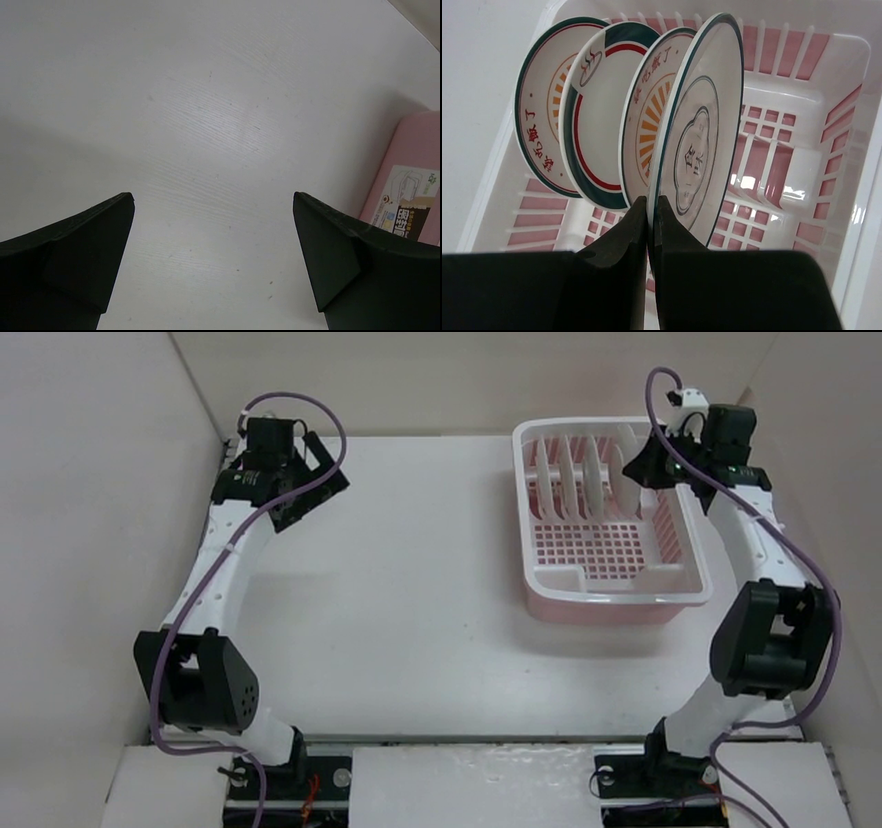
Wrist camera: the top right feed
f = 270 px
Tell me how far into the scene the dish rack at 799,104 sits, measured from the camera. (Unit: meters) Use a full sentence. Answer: The range from the camera to the dish rack at 799,104 is 0.313 metres.
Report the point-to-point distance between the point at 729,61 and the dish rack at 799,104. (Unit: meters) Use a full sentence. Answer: Taking depth into account, the point at 729,61 and the dish rack at 799,104 are 0.164 metres apart.
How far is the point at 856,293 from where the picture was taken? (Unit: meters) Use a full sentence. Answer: The point at 856,293 has a depth from the camera of 0.162 metres.
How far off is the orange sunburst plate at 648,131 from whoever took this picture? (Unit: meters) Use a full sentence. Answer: The distance from the camera to the orange sunburst plate at 648,131 is 0.226 metres.
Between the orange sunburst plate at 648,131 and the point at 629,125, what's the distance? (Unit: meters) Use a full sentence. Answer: Going straight from the orange sunburst plate at 648,131 to the point at 629,125 covers 0.036 metres.
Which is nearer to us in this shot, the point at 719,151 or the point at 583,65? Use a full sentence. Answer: Of the point at 719,151 and the point at 583,65, nearest the camera position is the point at 583,65.
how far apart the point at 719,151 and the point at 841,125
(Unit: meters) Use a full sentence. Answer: distance from the point at 719,151 to the point at 841,125 is roughly 0.109 metres
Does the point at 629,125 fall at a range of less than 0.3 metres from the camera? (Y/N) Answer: Y
